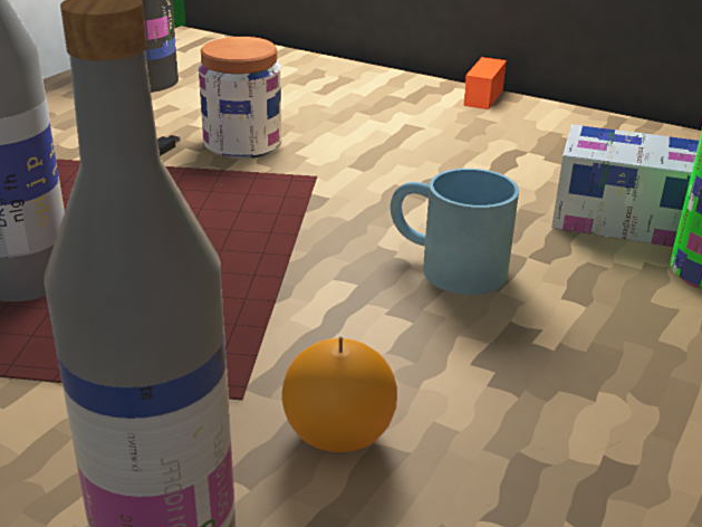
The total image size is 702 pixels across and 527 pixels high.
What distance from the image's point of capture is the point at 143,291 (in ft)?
1.205

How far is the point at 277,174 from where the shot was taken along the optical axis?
2.999ft

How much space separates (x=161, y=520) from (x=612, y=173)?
0.519m

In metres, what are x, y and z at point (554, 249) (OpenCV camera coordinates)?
(0.175, -0.012, 0.800)

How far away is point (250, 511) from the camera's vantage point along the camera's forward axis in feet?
1.728

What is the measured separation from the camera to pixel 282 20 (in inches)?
50.56

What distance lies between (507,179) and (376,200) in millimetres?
169

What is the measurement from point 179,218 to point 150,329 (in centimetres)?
4.7

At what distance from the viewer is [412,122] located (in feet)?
3.426

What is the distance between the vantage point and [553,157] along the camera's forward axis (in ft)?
3.171

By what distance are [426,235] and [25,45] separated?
1.091 feet

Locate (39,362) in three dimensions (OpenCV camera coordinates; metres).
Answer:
(-0.220, 0.070, 0.641)

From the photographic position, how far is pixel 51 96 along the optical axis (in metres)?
1.093

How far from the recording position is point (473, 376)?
0.642 metres

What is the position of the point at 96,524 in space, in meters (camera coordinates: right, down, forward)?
(-0.124, 0.127, 0.441)

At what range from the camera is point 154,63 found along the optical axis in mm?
1095
